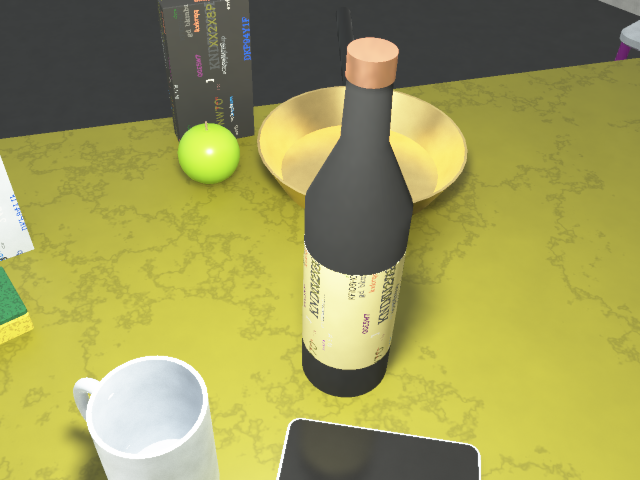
Operator: I'd like the distance from the camera to the bottle @ (356, 235). Give it in centimeters.
Robot: 44.1
Operator: The mug @ (150, 421) vs the surface at (162, 474): is the first one farther from the camera?
Robot: yes
Operator: What's the length of the vector from the surface at (446, 168) to the bottle @ (356, 235) (centimeters)?
Robot: 36.9
Operator: Compare the surface at (498, 3) with the surface at (299, 446): which one is closer to the camera?
Robot: surface at (299, 446)
